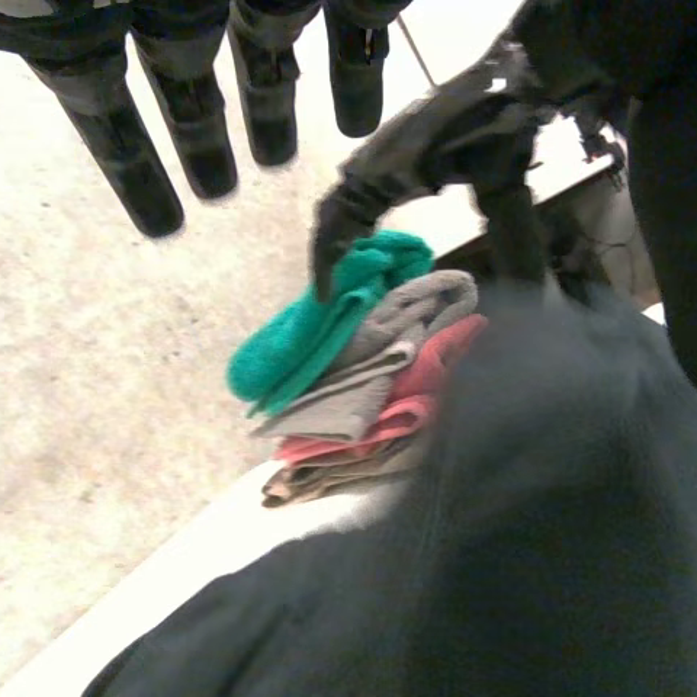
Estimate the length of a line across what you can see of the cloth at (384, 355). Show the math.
True size ≈ 21.8 cm
Edge pixels: (306, 436), (465, 273)
Size in the image = √((465 − 306)² + (436 − 273)²) = 228 px
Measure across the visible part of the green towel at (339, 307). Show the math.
True size ≈ 23.4 cm
Edge pixels: (241, 398), (416, 237)
Size in the image = √((416 − 241)² + (398 − 237)²) = 238 px
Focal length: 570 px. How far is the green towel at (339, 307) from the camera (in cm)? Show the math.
Distance = focal length × true size / size in the image = 570 × 23.4 / 238 = 56.0 cm
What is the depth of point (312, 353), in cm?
51.9
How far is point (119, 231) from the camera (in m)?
0.85
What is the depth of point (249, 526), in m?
0.59
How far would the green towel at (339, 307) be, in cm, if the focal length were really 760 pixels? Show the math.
Distance = focal length × true size / size in the image = 760 × 23.4 / 238 = 74.7 cm
